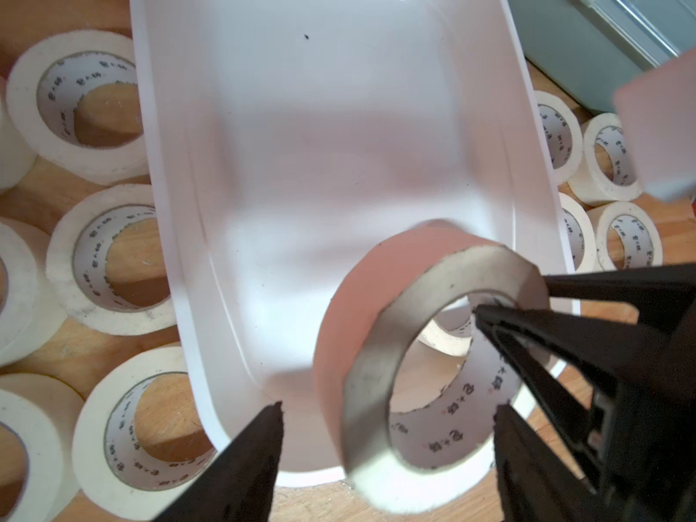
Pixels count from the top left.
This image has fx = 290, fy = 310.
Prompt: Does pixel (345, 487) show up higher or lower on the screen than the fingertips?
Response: lower

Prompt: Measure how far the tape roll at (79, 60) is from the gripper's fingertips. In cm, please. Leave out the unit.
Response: 35.7

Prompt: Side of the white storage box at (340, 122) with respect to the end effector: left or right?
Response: left

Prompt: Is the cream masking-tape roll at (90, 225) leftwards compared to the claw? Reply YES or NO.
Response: YES

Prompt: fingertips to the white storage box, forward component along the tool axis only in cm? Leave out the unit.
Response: 28.9

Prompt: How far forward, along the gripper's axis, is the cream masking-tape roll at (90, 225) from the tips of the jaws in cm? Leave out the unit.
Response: 15.1

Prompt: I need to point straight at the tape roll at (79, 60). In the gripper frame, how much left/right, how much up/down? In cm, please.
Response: left: 25.5, then up: 11.2

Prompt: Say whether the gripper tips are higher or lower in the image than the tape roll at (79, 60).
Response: lower

